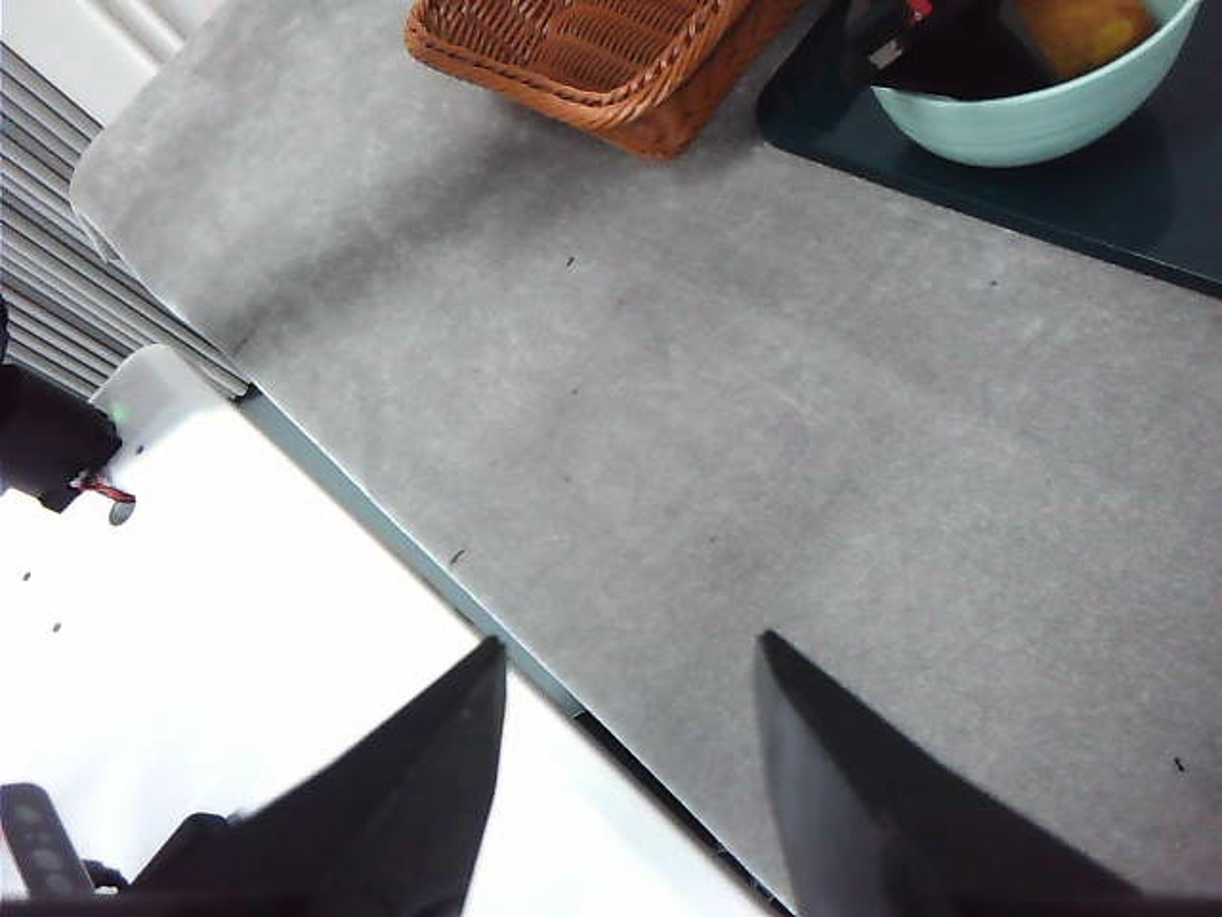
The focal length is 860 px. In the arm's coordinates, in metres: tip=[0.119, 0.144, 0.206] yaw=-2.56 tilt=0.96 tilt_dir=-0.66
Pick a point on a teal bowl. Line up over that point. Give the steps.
Teal bowl: pixel (1041, 125)
Spot straight below the gripper: (878, 823)
Gap right in the picture ≈ 0.094 m
Gap up in the picture ≈ 0.207 m
Picture right, in the arm's axes = (cos(yaw), sin(yaw)) = (cos(-2.56), sin(-2.56)) = (-0.836, -0.549)
Picture up, in the arm's axes = (-sin(yaw), cos(yaw)) = (0.549, -0.836)
Move = gap right · picture right + gap up · picture up = 0.094 · (-0.836, -0.549) + 0.207 · (0.549, -0.836) = (0.035, -0.225) m
Target = tip + move = (0.119, 0.144) + (0.035, -0.225) = (0.154, -0.081) m
Distance to move = √(0.035² + (-0.225)²) = 0.228 m
Already lined up (within 0.02 m)? 0.228 ≥ 0.02, so no
